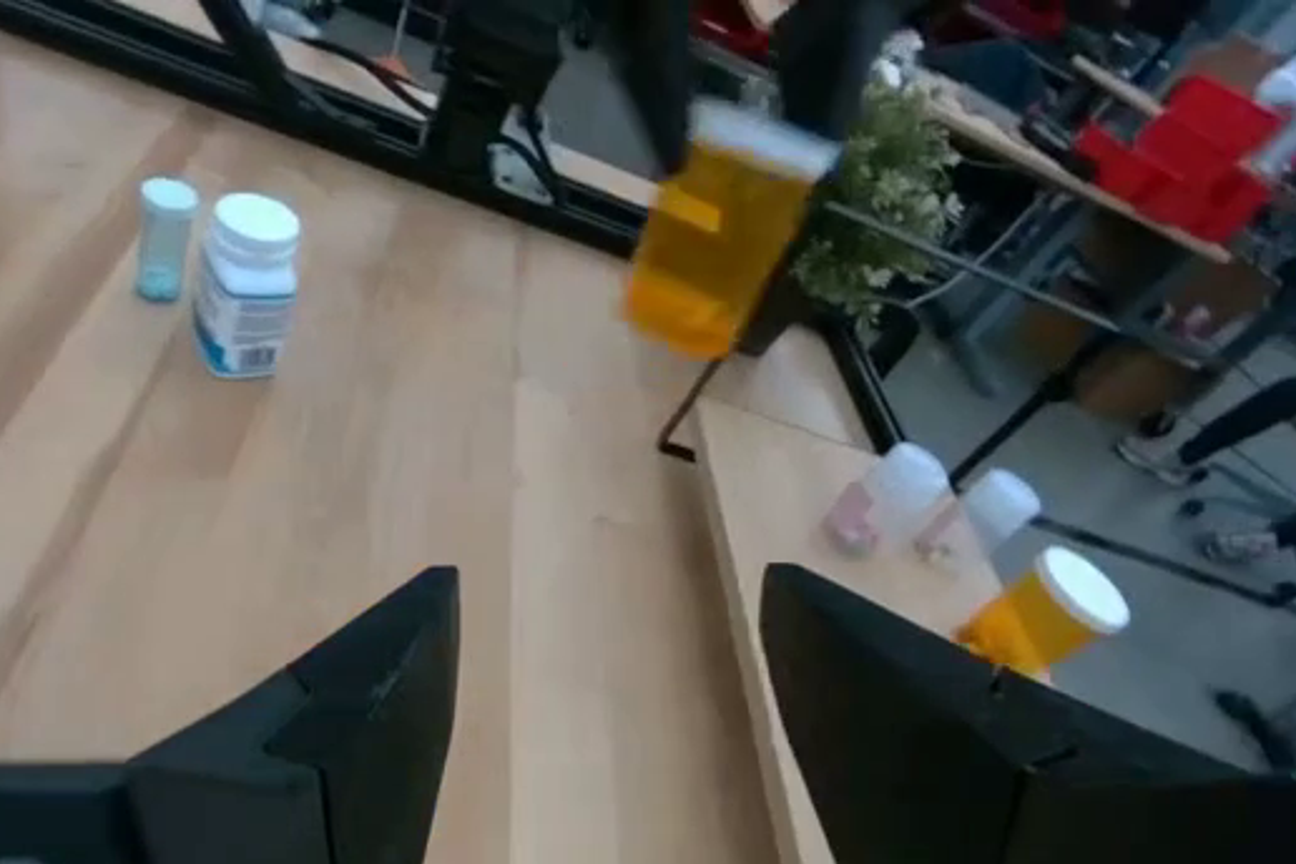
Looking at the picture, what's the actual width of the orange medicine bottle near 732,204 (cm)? 4.0 centimetres
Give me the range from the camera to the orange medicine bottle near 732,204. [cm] 22.7 centimetres
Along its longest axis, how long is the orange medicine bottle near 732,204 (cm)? 6.9 centimetres
